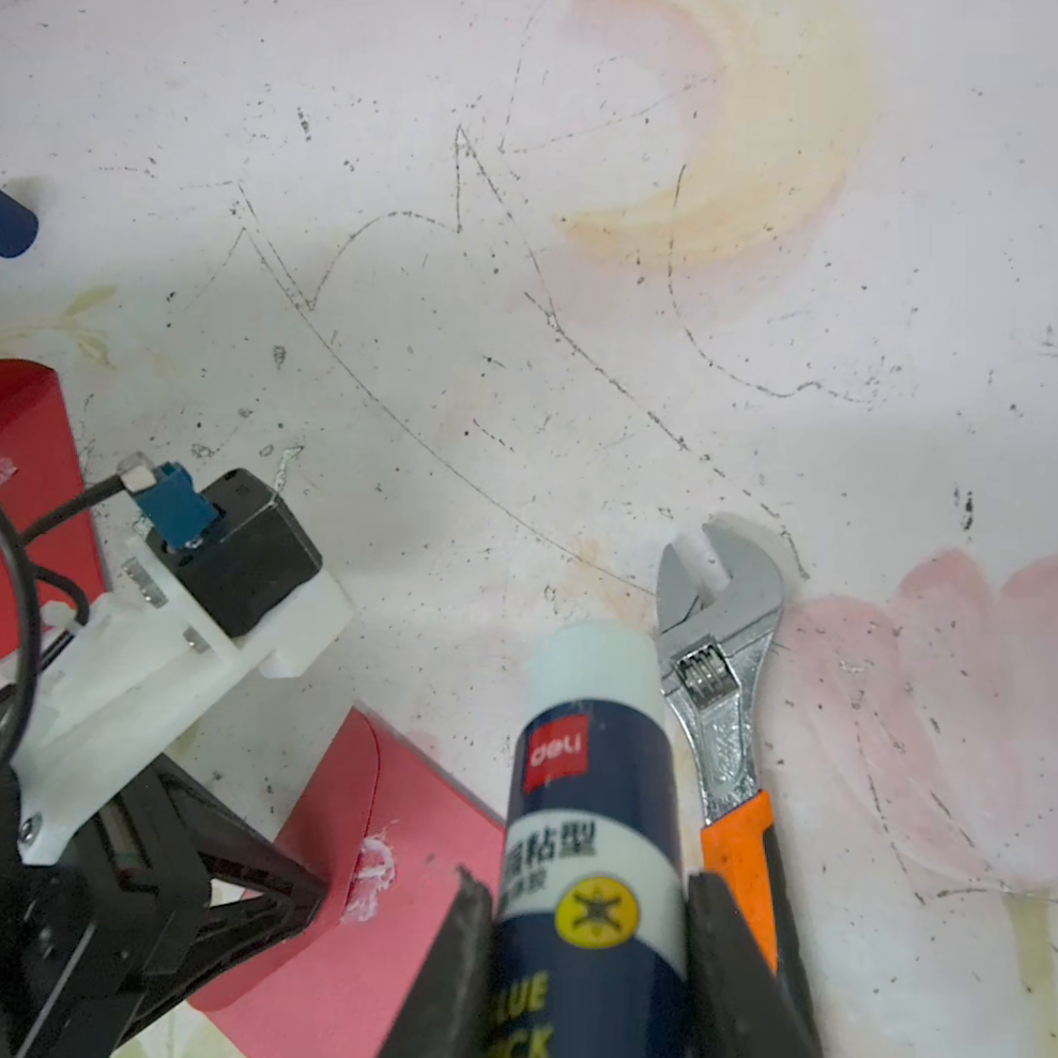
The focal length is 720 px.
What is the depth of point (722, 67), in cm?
30.3
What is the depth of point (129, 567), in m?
0.18
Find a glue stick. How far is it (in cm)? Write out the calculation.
Position in the image: (591, 772)
Endpoints: (499, 893), (684, 893)
Apparent size = 684 - 499 = 185 px
True size ~ 2.3 cm
Depth = focal length * true size / apparent size = 720 * 2.3 / 185 = 9.0 cm
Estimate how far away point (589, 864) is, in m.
0.09
